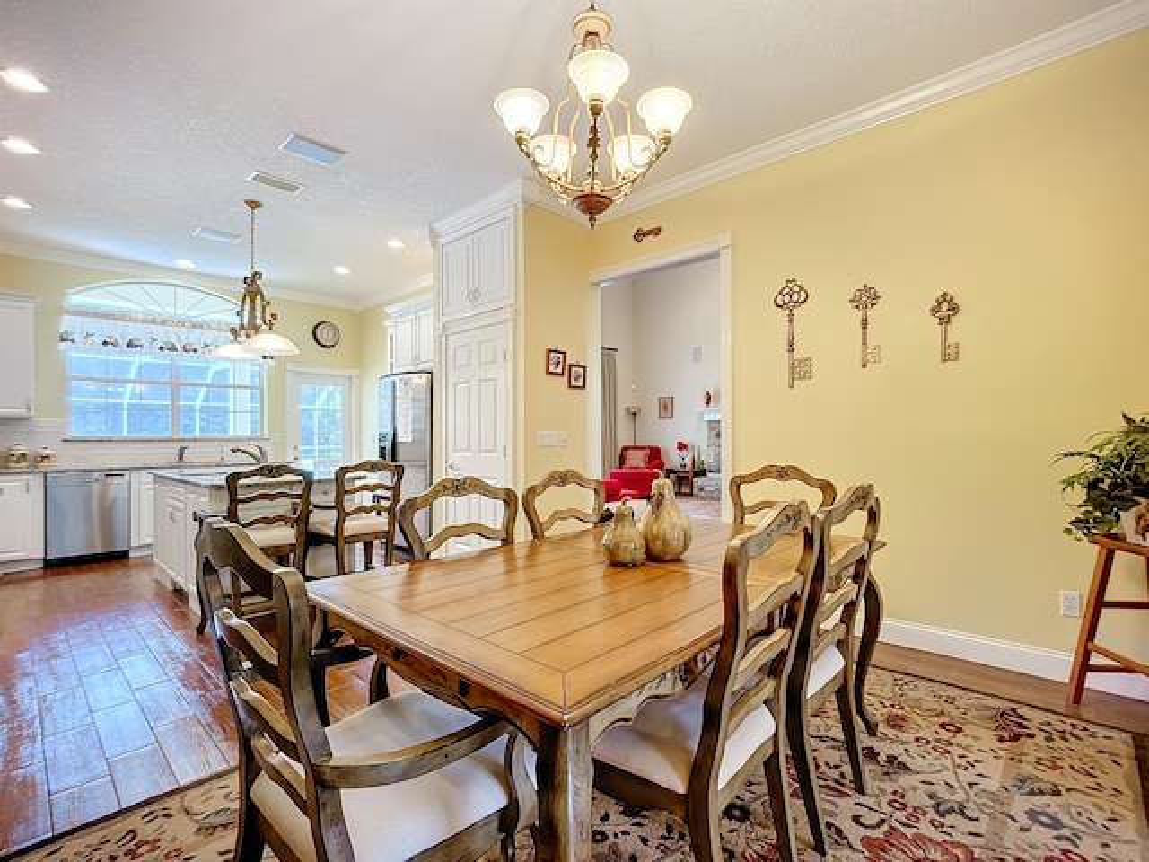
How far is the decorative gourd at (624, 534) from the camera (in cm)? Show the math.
Endpoints: (621, 502), (632, 567)
Physical span ≈ 21.4 cm
Span in pixels = √((632 − 621)² + (567 − 502)²) = 66 px
Focal length ≈ 560 px
Depth = focal length × physical span / span in pixels = 560 × 21.4 / 66 = 181.6 cm
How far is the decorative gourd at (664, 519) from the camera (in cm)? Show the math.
Endpoints: (658, 477), (671, 561)
Physical span ≈ 28.7 cm
Span in pixels = √((671 − 658)² + (561 − 477)²) = 85 px
Depth = focal length × physical span / span in pixels = 560 × 28.7 / 85 = 189.1 cm
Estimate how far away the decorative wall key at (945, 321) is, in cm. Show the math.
Endpoints: (945, 290), (944, 363)
Physical span ≈ 37.3 cm
Span in pixels = √((945 − 944)² + (363 − 290)²) = 73 px
Depth = focal length × physical span / span in pixels = 560 × 37.3 / 73 = 286.1 cm
